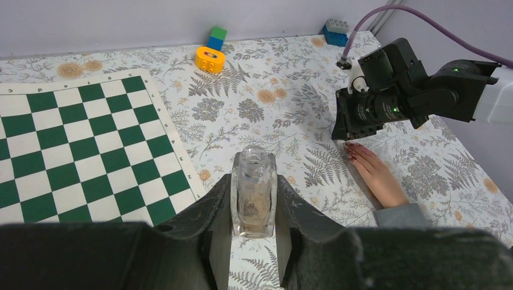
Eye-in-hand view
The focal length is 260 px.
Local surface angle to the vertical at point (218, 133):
90°
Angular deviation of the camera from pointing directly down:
34°
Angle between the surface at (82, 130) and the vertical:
90°
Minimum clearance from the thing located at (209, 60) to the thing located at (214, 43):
2 cm
